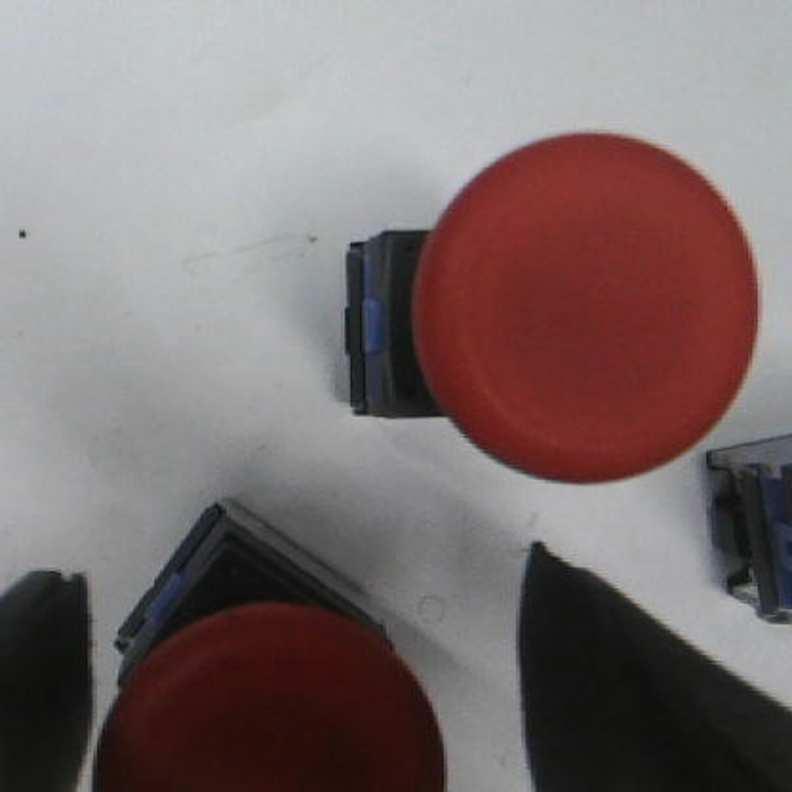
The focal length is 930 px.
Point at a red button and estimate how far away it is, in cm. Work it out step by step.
Location: (269, 752)
Endpoints: (98, 757), (444, 757)
Apparent size = 444 - 98 = 346 px
Real size ~ 3.8 cm
Distance from the camera = focal length * real size / apparent size = 930 * 3.8 / 346 = 10.2 cm
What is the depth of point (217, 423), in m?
0.174
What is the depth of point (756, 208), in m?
0.182
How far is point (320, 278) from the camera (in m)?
0.174
